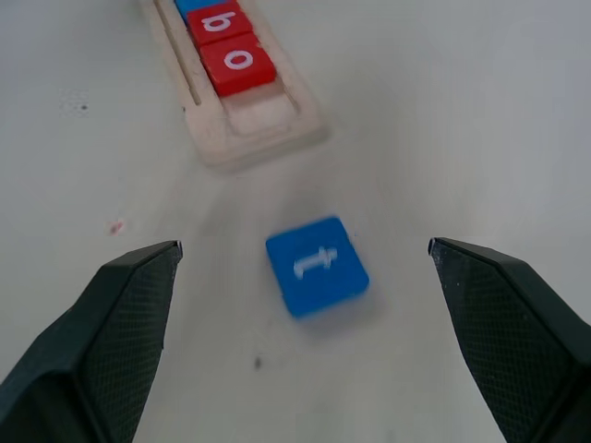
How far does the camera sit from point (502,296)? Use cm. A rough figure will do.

7 cm.

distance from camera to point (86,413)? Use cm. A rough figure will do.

6 cm.

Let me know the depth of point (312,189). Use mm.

173 mm.

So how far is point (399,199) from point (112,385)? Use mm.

138 mm.

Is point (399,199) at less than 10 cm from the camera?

Nope.

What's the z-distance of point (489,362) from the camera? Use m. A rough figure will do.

0.07 m.

